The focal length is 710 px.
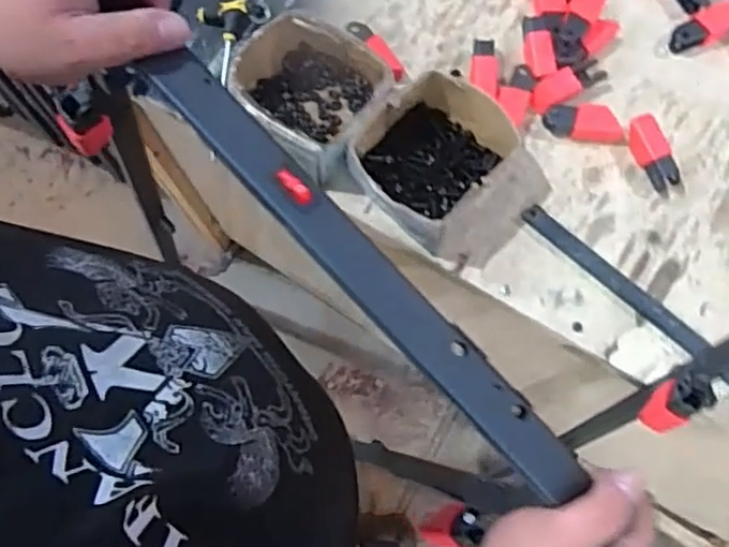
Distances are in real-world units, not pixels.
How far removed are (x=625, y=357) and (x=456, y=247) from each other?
21.2 centimetres

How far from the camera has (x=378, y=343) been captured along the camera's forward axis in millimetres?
1454

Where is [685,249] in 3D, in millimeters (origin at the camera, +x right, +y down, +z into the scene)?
(352, -26, 775)

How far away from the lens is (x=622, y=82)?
82.8cm

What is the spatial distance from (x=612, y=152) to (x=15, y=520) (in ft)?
2.407

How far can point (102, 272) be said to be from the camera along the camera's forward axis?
1.311 ft

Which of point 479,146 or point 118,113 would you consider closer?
point 118,113

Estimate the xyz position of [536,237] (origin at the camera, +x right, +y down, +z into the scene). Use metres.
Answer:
(0.189, -0.039, 0.774)

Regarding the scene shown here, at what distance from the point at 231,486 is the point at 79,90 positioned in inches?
14.97

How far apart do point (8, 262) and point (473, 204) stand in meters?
0.471

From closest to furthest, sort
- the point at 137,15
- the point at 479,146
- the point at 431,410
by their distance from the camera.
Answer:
the point at 137,15 < the point at 479,146 < the point at 431,410

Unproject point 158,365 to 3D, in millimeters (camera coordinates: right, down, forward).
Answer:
(-106, 47, 361)

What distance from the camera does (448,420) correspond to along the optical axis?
1.432m

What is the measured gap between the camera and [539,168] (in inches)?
31.19

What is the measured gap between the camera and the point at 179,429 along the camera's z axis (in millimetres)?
343

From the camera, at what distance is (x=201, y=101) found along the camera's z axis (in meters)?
0.407

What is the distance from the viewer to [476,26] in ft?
2.790

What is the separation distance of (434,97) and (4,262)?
0.535 meters

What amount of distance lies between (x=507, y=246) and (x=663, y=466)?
0.540 meters

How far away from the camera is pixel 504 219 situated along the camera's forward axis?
0.780 meters

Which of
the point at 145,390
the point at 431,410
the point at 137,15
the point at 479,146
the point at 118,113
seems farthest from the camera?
the point at 431,410

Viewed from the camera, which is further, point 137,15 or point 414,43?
point 414,43
